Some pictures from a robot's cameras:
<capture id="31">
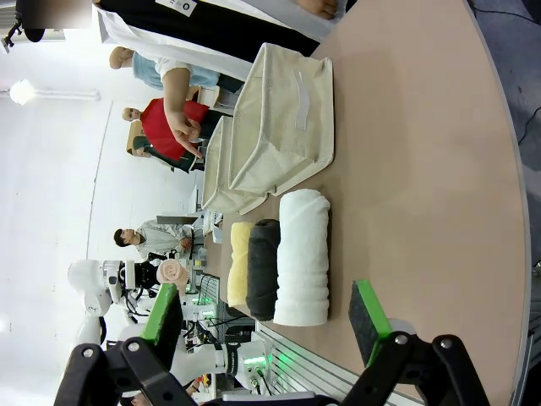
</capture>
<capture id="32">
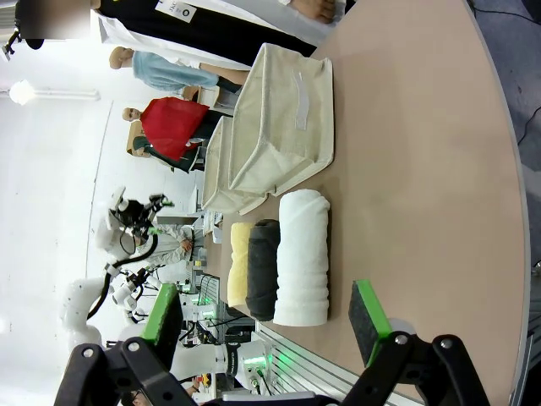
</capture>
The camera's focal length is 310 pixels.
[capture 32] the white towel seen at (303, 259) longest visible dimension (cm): 20.4
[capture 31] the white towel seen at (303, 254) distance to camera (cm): 44.5
